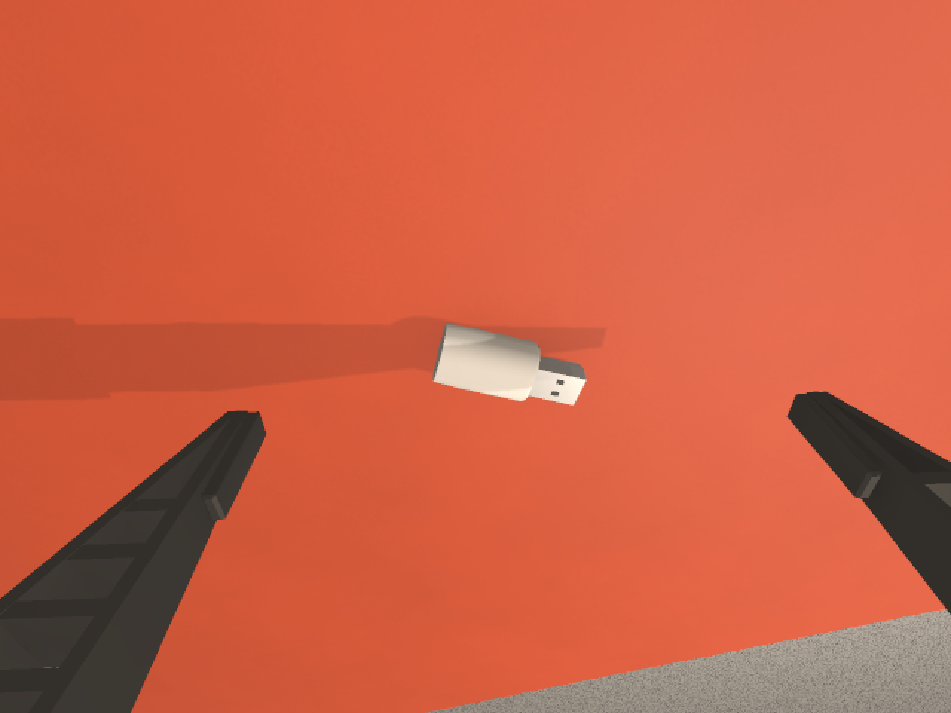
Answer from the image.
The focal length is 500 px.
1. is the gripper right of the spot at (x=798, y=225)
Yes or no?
No
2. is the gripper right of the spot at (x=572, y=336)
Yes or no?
No
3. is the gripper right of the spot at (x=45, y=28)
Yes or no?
Yes
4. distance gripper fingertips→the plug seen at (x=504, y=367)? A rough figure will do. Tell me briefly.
Roughly 0.02 meters.
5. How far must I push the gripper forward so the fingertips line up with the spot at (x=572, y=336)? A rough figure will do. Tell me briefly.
Looks like 0.03 meters.
